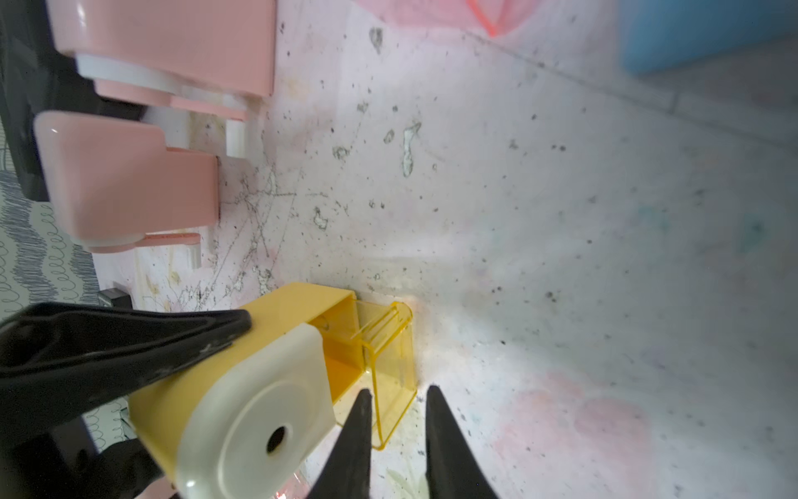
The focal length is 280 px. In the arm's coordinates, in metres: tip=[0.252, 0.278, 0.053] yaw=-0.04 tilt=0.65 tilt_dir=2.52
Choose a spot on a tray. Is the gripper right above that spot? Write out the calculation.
Tray: at (388, 345)
Where the gripper would land: (444, 351)
Error right in the image ≈ -0.019 m
Error up in the image ≈ 0.005 m
Image right, in the arm's axes = (cos(yaw), sin(yaw)) = (cos(-0.04), sin(-0.04)) = (0.999, -0.040)
Image up, in the arm's axes = (-sin(yaw), cos(yaw)) = (0.040, 0.999)
Move = error right × image right + error up × image up = -0.019 × (0.999, -0.040) + 0.005 × (0.040, 0.999) = (-0.019, 0.006) m
Goal = tip + move = (0.252, 0.278) + (-0.019, 0.006) = (0.233, 0.284) m
Length of the move = √((-0.019)² + 0.006²) = 0.01992 m
Lined up (within 0.02 m)? 0.01992 < 0.02, so yes
